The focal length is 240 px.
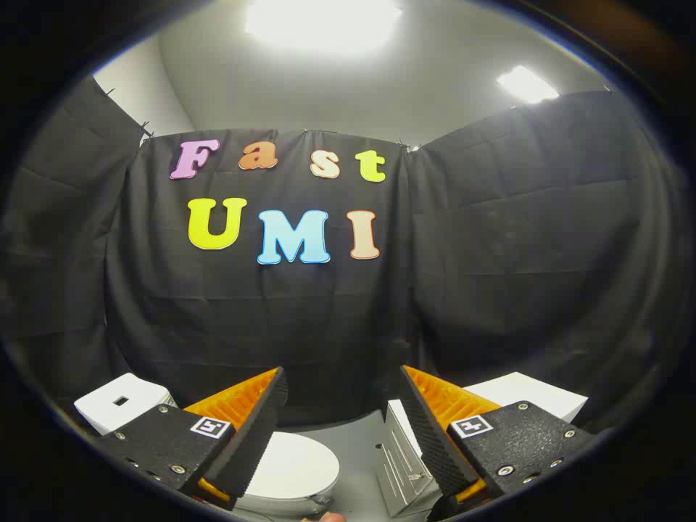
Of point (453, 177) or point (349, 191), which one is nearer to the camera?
point (453, 177)

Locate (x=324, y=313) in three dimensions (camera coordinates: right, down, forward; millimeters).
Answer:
(-117, 298, 1146)

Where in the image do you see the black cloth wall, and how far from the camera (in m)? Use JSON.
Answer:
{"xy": [269, 319], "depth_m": 1.067}

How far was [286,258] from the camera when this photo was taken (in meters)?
1.16

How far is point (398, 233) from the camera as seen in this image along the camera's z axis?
133.0 centimetres

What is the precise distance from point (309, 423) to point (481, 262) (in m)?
1.28

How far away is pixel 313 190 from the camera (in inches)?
51.26

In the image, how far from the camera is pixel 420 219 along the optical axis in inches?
49.78

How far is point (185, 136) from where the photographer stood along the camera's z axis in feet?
3.89

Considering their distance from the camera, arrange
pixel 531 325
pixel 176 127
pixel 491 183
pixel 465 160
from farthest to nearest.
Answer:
pixel 176 127, pixel 465 160, pixel 491 183, pixel 531 325

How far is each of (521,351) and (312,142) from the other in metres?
1.74

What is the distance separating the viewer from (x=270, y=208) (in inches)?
47.77

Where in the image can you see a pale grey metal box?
[402, 464]

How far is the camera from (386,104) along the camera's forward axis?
2212 millimetres

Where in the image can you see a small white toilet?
(295, 471)

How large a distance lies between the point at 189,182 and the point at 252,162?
1.372 feet

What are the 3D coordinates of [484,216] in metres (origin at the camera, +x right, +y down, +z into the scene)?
(0.601, -0.232, 0.911)

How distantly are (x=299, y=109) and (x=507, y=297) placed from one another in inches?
121.62

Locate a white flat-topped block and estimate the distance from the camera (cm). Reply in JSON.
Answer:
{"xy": [530, 391], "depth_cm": 45.2}

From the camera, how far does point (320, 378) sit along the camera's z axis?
1072 mm

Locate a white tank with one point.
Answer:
(122, 403)

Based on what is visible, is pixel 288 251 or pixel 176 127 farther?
pixel 176 127
